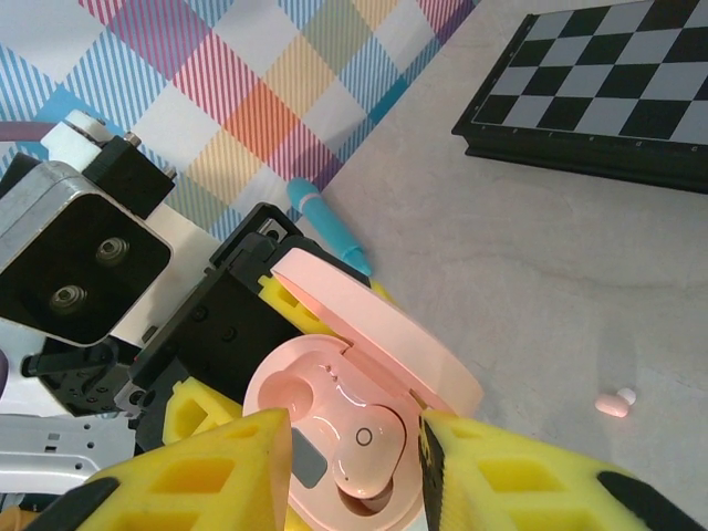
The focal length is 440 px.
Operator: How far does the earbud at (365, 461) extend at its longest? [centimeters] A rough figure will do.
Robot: about 2 cm
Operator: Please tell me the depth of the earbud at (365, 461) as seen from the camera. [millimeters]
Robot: about 104 mm
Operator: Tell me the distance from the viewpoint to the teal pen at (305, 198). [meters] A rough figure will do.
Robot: about 0.63 m
